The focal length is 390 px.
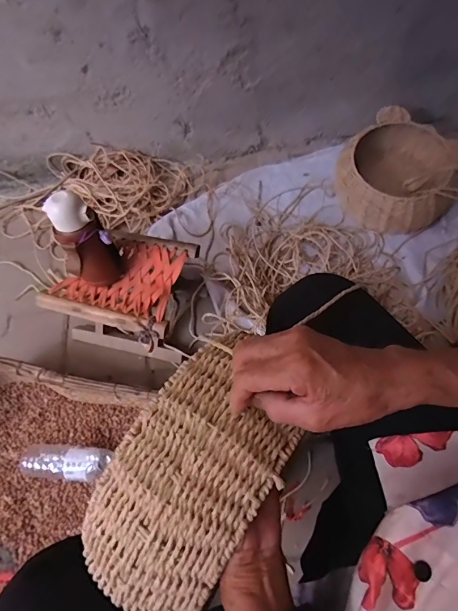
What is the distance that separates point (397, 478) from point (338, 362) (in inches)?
7.20

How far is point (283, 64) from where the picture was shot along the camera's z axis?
1.003m

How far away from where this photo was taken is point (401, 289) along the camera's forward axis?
3.188 feet

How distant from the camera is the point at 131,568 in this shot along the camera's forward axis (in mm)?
307

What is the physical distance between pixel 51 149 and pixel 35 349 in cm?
56.8

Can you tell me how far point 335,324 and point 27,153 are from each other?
3.544 ft

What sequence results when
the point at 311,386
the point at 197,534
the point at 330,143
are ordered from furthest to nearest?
the point at 330,143
the point at 197,534
the point at 311,386

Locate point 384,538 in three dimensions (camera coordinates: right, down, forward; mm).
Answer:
(111, 166, 268)

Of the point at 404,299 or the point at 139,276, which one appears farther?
the point at 404,299

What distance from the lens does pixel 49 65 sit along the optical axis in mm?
921

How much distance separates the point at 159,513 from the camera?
0.296 m

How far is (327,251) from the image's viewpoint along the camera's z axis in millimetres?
984

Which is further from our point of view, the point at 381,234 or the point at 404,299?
the point at 381,234

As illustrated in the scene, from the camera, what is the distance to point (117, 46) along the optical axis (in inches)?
35.53

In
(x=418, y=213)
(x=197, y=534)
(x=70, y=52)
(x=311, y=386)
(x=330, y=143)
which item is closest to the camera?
(x=311, y=386)

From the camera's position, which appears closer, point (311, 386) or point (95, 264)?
point (311, 386)

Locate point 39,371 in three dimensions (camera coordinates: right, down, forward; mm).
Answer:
(-397, 139, 837)

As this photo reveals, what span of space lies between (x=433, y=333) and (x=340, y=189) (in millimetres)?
470

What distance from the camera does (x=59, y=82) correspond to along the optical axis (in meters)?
0.960

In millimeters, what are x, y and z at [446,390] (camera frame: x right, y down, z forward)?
(158, 62, 273)

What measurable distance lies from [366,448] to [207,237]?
0.809 meters

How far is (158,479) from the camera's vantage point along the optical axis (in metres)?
0.305

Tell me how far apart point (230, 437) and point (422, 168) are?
119.5 cm
